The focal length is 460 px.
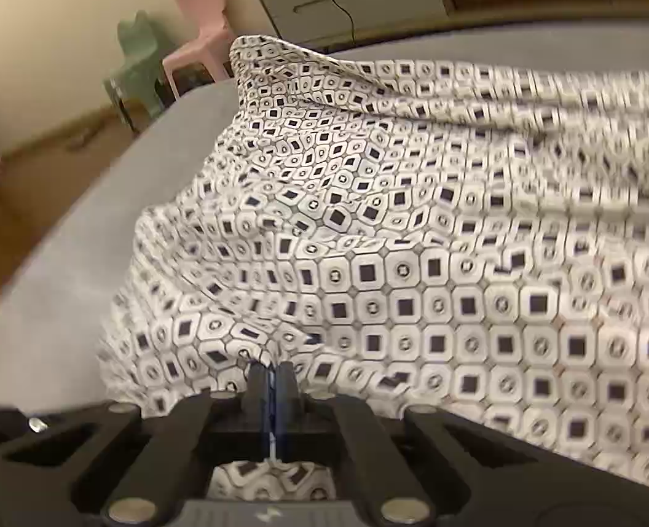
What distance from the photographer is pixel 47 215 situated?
7.031ft

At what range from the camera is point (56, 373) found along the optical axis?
265mm

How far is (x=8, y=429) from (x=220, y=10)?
7.222 feet

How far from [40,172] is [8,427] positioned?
130.64 inches

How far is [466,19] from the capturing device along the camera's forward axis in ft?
4.197

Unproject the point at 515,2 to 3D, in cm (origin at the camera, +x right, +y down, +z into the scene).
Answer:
(61.6, -80.7, 118.8)

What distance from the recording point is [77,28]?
2265 mm

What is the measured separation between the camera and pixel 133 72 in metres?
2.131

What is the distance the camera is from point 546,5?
112.8cm

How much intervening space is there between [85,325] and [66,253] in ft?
0.418

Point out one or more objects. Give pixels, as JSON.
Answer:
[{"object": "white black-squared patterned cloth", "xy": [452, 252]}]

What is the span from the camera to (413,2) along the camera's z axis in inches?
52.03

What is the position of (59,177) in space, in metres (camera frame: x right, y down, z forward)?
(-1.627, -0.554, 2.508)

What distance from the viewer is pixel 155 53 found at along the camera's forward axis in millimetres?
2174

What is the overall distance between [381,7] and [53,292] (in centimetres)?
142.5
